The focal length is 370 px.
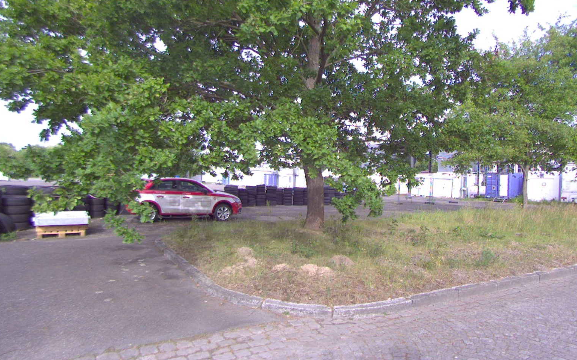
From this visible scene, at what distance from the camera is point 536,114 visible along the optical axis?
15.7 meters

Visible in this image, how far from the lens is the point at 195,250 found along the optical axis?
686cm

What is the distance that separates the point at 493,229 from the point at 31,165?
9519 mm

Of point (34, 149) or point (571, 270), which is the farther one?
point (571, 270)

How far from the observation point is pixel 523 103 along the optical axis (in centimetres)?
1566

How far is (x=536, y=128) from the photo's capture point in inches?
594

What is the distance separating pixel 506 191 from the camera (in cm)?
3642

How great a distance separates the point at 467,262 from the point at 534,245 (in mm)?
2848

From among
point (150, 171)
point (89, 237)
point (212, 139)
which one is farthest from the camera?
point (89, 237)

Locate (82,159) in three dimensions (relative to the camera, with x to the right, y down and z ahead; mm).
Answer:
(-2716, -253, 4999)

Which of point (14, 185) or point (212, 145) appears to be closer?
point (212, 145)

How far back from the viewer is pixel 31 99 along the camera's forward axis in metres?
4.54

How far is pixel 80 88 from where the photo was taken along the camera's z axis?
4914 mm

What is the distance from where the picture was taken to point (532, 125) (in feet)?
49.2

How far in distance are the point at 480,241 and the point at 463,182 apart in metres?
38.0

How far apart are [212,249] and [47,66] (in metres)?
3.61

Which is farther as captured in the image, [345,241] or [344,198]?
[345,241]

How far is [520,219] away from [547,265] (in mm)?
4232

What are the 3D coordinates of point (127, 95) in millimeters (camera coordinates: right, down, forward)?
(-1827, -924, 4301)

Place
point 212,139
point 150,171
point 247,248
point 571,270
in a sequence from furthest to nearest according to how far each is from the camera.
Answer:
point 571,270 > point 247,248 > point 212,139 > point 150,171

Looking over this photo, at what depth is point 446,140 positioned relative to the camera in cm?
994

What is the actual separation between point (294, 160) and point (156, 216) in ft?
29.8

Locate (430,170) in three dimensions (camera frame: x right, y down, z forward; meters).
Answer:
(17.76, -1.16, 46.13)
